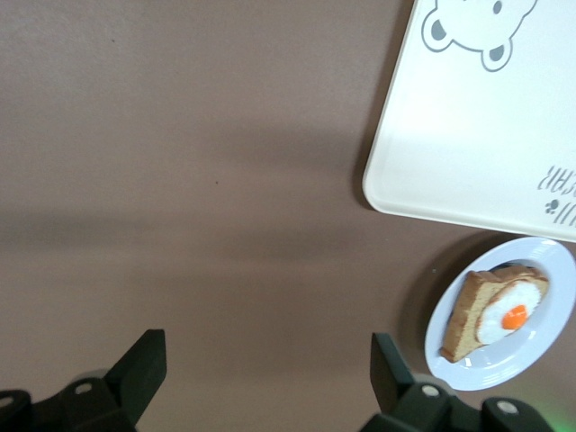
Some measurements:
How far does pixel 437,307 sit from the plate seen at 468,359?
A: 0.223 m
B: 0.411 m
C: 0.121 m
C: 0.121 m
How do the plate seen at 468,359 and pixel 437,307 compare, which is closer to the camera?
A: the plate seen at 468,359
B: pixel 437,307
B: pixel 437,307
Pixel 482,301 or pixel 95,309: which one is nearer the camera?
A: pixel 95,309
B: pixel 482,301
A: pixel 95,309
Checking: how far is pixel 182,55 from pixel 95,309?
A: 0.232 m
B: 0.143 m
A: 0.232 m
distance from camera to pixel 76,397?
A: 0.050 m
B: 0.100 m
B: 0.100 m
